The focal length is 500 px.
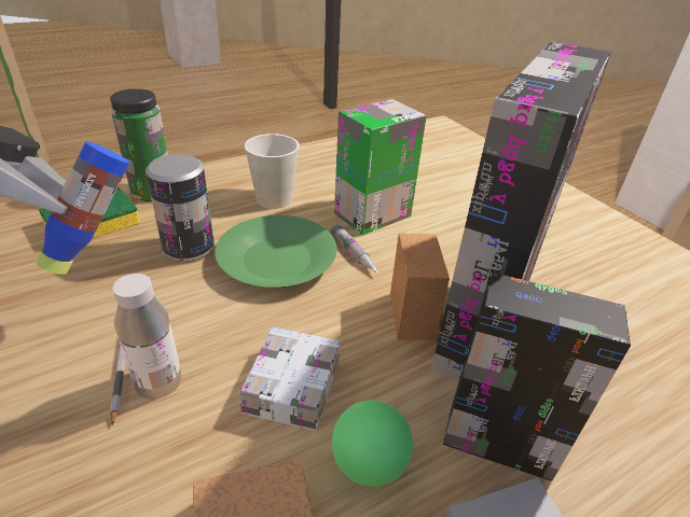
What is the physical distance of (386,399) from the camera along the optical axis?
488 millimetres

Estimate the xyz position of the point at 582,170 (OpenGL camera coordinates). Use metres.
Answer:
(1.104, 0.408, -2.322)

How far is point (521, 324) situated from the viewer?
0.345 meters

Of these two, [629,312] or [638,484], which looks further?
[629,312]

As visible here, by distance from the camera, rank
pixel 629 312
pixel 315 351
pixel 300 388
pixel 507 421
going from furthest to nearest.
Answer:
pixel 629 312, pixel 315 351, pixel 300 388, pixel 507 421

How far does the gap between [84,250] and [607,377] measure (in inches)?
23.98

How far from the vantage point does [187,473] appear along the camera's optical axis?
0.418 meters

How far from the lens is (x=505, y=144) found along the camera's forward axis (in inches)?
14.13

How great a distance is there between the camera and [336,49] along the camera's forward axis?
259.0 cm

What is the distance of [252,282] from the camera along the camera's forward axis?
58.5 cm

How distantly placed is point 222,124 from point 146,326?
228.6 centimetres

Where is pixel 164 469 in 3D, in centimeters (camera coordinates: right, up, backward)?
(-15.2, -17.7, -42.0)

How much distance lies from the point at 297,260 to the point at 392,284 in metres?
0.136

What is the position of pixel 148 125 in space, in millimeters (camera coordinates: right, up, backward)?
(-268, 181, -681)

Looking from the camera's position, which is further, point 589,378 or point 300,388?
point 300,388

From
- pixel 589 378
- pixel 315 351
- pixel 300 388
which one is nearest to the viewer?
pixel 589 378

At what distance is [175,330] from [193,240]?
12.6 cm

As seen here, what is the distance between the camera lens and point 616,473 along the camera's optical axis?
437 millimetres

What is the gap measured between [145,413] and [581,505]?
0.388 metres

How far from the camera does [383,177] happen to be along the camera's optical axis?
0.669 metres

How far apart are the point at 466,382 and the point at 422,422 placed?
0.310 feet

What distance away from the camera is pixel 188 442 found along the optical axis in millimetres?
441
